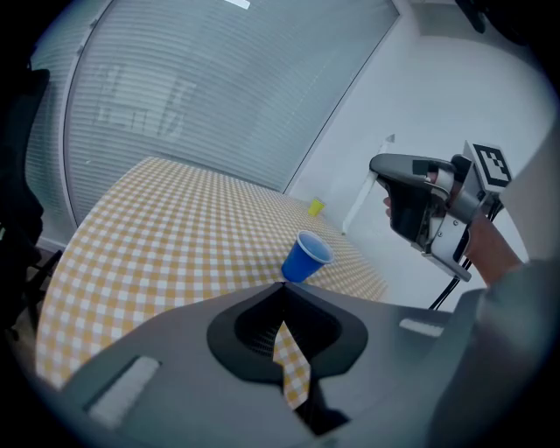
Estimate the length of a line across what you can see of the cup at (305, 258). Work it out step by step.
Real span ≈ 5.4 cm
Opposite edges: (290, 251), (321, 267)
Apparent span = sqrt((321 - 290)^2 + (267 - 251)^2) = 35 px
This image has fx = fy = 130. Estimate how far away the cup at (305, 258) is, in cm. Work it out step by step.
Depth = focal length * real span / apparent span = 130 * 5.4 / 35 = 20.1 cm
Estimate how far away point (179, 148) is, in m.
0.368
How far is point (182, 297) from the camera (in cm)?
11.5
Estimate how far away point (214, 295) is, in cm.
13.8
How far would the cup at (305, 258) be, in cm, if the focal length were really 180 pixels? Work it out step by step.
Depth = focal length * real span / apparent span = 180 * 5.4 / 35 = 27.8 cm
